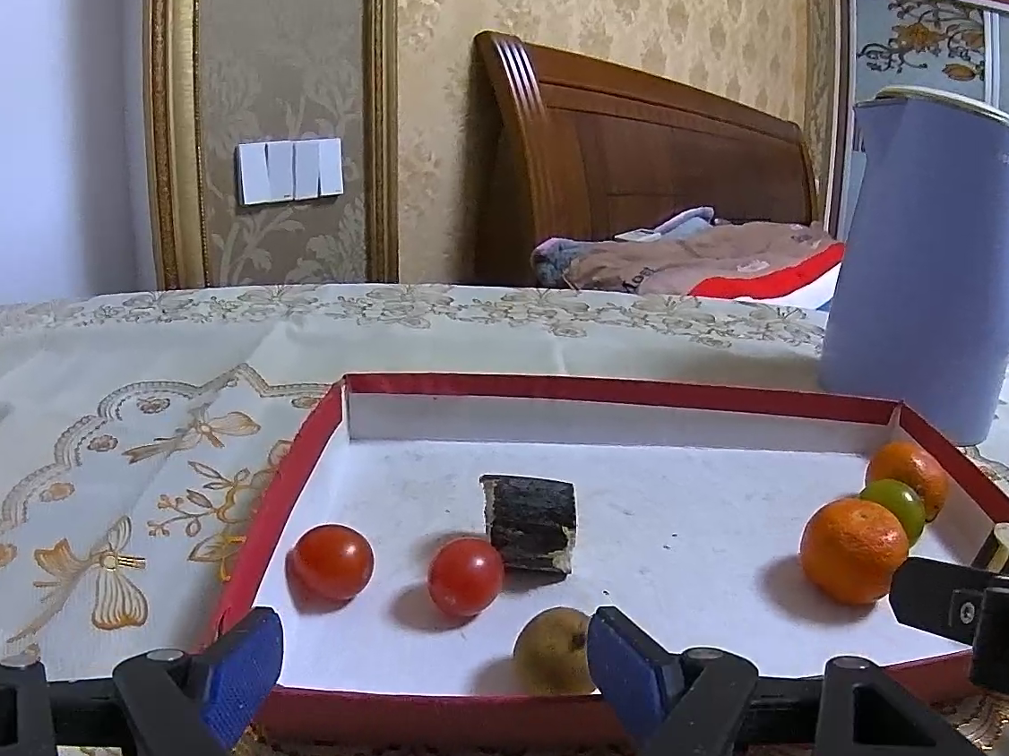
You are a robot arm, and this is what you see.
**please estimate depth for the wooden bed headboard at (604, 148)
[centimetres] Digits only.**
130.7

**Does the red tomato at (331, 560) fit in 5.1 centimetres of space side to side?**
Yes.

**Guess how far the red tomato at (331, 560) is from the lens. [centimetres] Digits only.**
22.5

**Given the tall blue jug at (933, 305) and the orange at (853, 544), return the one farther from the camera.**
tall blue jug

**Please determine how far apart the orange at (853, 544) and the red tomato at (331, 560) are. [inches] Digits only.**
7.5

